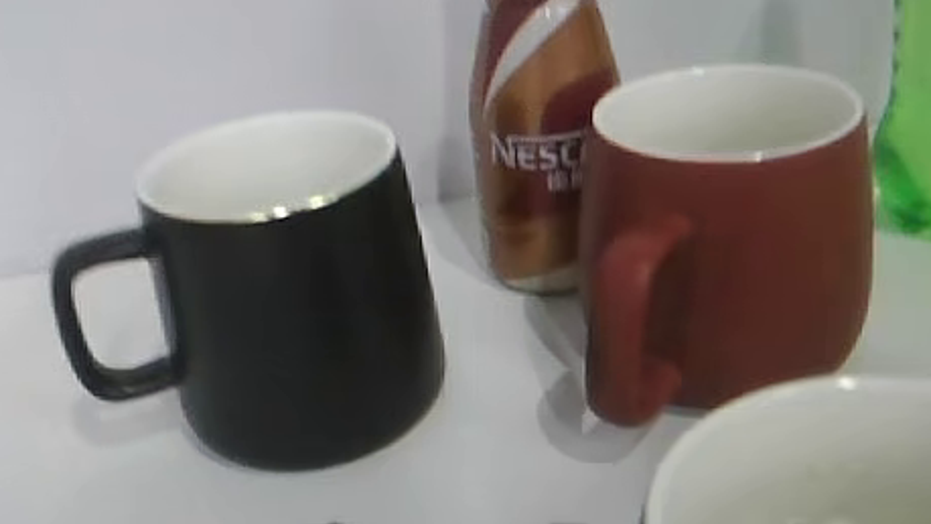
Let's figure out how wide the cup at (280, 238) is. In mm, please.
112 mm
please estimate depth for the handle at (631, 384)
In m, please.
0.270 m
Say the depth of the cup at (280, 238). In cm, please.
27.2 cm
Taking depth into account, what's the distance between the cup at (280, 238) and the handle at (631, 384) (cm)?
10.3 cm
